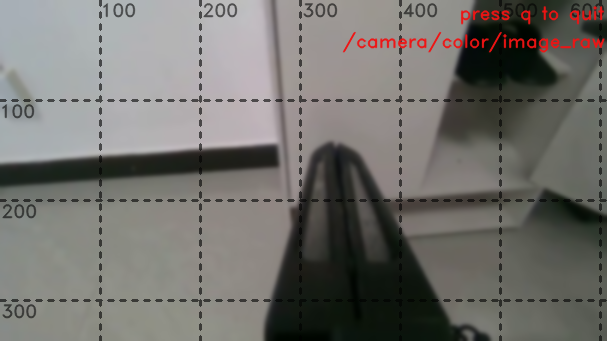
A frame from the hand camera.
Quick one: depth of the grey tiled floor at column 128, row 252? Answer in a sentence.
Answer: I'd say 633 millimeters.
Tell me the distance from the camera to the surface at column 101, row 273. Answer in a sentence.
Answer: It's 604 millimeters away.
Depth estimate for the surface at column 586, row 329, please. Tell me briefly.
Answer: Close to 525 millimeters.
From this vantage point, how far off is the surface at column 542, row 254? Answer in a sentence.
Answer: Its depth is about 623 millimeters.
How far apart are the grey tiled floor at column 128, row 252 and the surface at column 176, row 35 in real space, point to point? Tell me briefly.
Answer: Close to 401 millimeters.
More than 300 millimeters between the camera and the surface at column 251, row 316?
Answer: yep
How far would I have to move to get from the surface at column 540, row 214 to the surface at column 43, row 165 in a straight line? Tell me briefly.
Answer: 1034 millimeters
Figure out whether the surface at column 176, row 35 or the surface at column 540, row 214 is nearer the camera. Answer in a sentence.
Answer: It looks like the surface at column 176, row 35 is nearer.
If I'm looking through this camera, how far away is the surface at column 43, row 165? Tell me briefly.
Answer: 722 millimeters from the camera.
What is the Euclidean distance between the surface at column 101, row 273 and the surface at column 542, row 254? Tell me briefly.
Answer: Looks like 795 millimeters.
